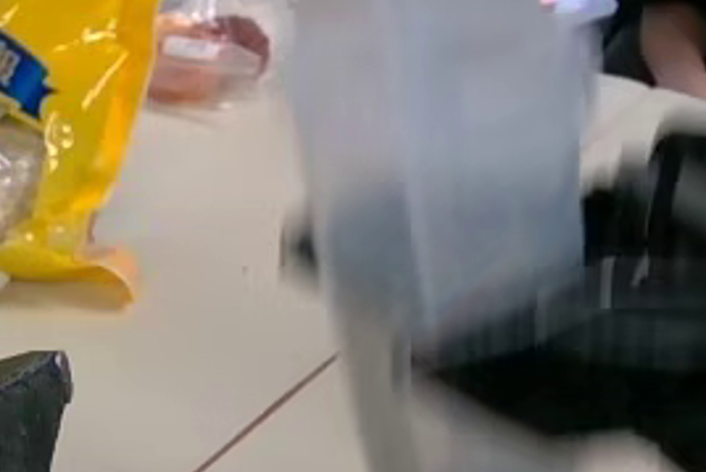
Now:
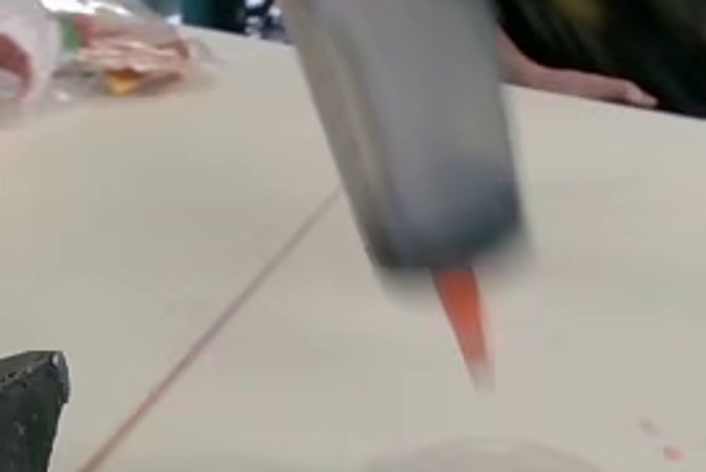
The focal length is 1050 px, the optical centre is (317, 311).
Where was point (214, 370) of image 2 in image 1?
hidden
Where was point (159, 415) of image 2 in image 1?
[350, 360]
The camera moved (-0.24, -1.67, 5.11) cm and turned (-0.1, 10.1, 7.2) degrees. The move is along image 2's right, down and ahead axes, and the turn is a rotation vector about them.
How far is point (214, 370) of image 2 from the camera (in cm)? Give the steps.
In image 1: hidden, so can't triangulate
Depth ≈ 44.2 cm
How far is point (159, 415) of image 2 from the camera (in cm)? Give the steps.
In image 1: (350, 360)
Lens distortion: small
Without the rotation = (350, 360) rotated by (0.1, -10.1, -7.2) degrees = (170, 366)
Parallax in y = 366 − 415 = -49 px
Pixels from centre = 366 − 311 = 55 px
Depth = (focal length × move down − pixels from centre × move ahead) / parallax = (1050 × (-1.67) − 55 × 5.11) / (-49) = (-1753.5 − 281.05) / (-49) = -2034.55 / (-49) = 41.5 cm
